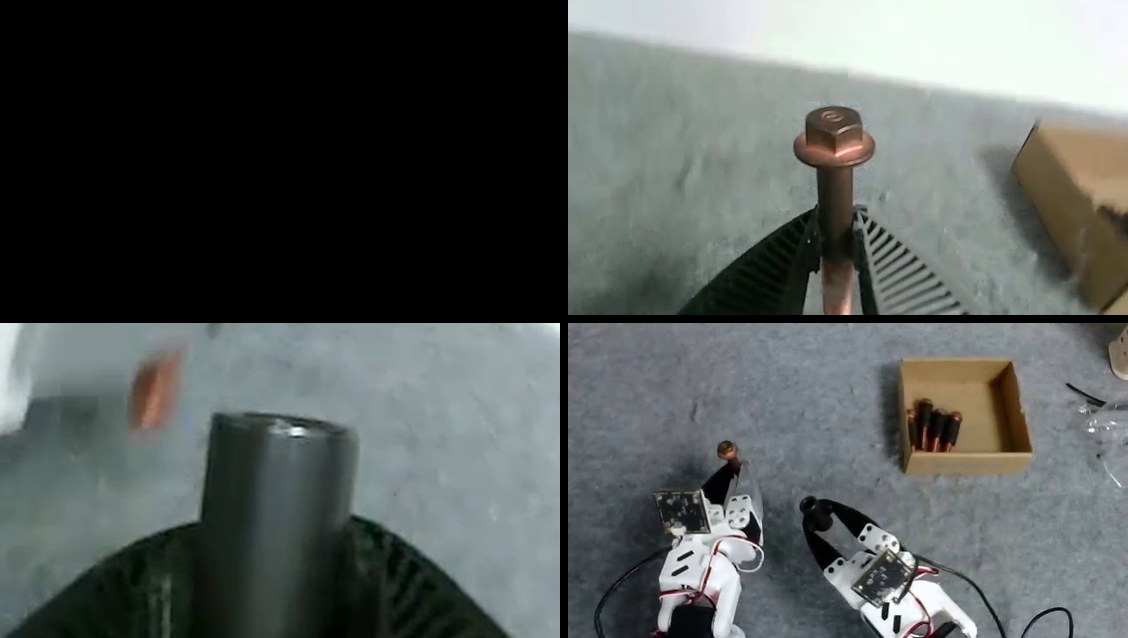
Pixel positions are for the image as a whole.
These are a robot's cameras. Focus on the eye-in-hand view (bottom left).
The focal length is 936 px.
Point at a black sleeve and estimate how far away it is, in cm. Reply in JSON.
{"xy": [263, 551], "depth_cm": 11.6}
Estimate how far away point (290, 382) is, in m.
0.39
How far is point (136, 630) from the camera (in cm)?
10.4
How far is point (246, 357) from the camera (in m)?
0.40
